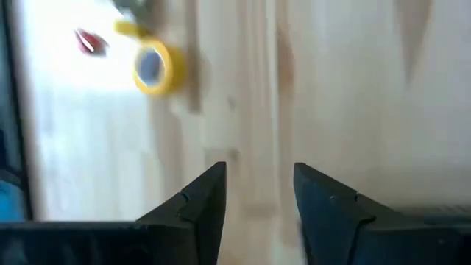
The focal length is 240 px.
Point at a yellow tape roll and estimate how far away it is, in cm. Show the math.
Location: (159, 65)
Opposite edges: (135, 61), (183, 77)
Size in the image = √((183 − 135)² + (77 − 61)²) = 51 px
Physical size ≈ 6.0 cm
Depth = focal length × physical size / size in the image = 240 × 6.0 / 51 = 28.2 cm
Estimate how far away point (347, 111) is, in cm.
20.5
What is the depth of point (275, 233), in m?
0.245
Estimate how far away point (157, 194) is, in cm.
31.4
